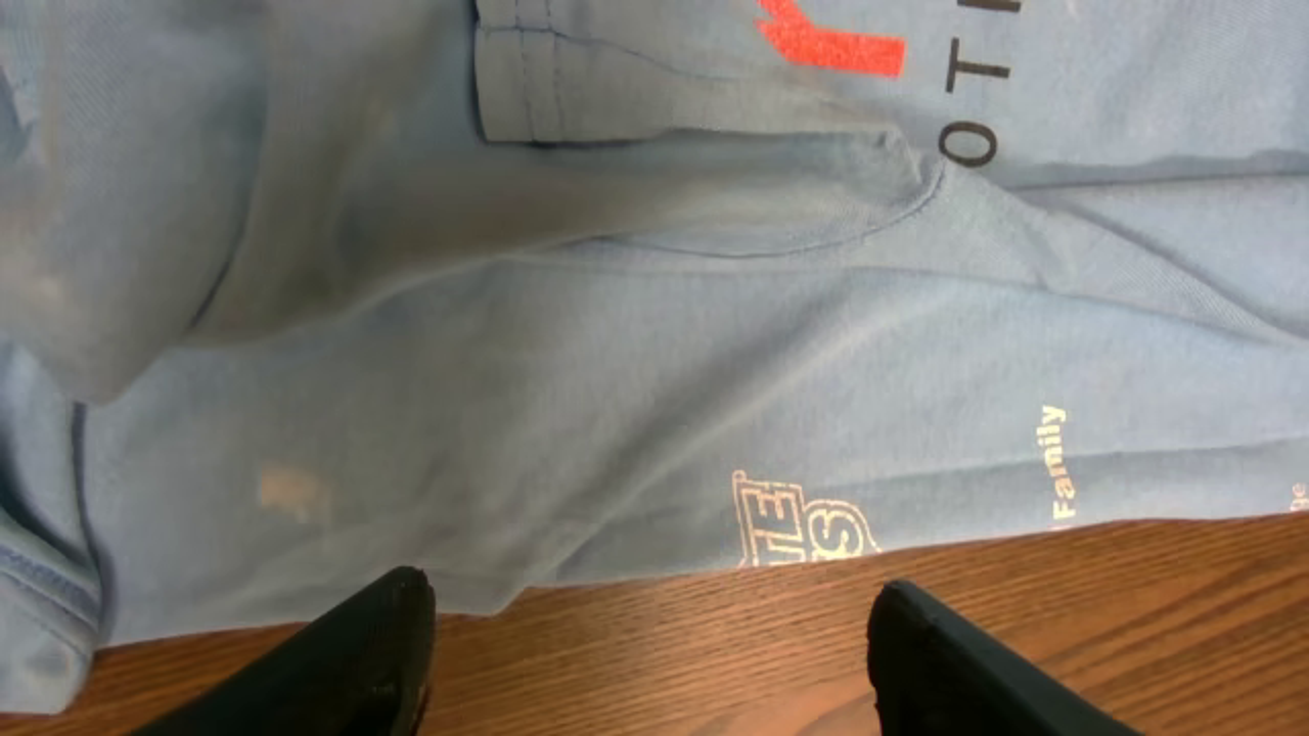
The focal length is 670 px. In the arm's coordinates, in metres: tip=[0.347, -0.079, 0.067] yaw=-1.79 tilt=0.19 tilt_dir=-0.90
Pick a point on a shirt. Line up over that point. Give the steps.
Shirt: pixel (612, 369)
Spot straight below the gripper: (618, 411)
Error right in the picture ≈ -0.001 m
Error up in the picture ≈ 0.011 m
Picture right, in the arm's axes = (cos(yaw), sin(yaw)) = (cos(-1.79), sin(-1.79)) = (-0.217, -0.976)
Picture up, in the arm's axes = (-sin(yaw), cos(yaw)) = (0.976, -0.217)
Move = error right × picture right + error up × picture up = -0.001 × (-0.217, -0.976) + 0.011 × (0.976, -0.217) = (0.011, -0.001) m
New position = tip + move = (0.347, -0.079) + (0.011, -0.001) = (0.358, -0.080) m
Length of the move = √(0.011² + (-0.001)²) = 0.011 m
Lined up already (within 0.02 m)? 0.011 < 0.02, so yes
